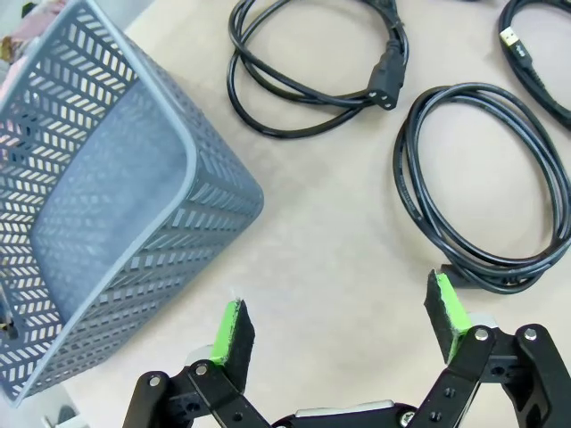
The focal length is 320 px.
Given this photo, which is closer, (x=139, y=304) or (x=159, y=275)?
(x=159, y=275)

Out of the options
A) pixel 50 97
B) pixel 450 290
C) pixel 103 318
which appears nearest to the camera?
pixel 450 290

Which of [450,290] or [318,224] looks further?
[318,224]

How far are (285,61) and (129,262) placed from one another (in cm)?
21.1

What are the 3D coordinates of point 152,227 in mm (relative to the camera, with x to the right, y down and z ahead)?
(-60, 4, 135)

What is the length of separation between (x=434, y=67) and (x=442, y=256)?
15.4 cm

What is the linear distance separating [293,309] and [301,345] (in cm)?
3.0

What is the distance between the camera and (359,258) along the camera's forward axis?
23.5 cm

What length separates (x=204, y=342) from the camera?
261 mm

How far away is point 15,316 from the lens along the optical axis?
0.815ft

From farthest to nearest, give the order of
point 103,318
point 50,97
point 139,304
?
point 50,97
point 139,304
point 103,318

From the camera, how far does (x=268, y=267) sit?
0.252m

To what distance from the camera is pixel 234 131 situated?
0.877ft

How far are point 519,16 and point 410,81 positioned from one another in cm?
15.3

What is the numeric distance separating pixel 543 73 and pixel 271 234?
0.286 metres

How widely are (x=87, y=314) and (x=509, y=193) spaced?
298mm

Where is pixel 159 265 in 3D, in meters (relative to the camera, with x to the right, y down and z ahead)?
(-0.072, 0.026, 0.173)

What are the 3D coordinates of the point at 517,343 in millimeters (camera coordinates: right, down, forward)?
(75, 40, 80)

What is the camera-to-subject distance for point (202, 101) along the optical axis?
0.910 feet

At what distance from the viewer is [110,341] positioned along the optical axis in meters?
0.230

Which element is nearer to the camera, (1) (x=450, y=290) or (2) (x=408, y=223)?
(1) (x=450, y=290)

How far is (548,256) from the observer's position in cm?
17.3

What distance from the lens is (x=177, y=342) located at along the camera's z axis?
10.54 inches
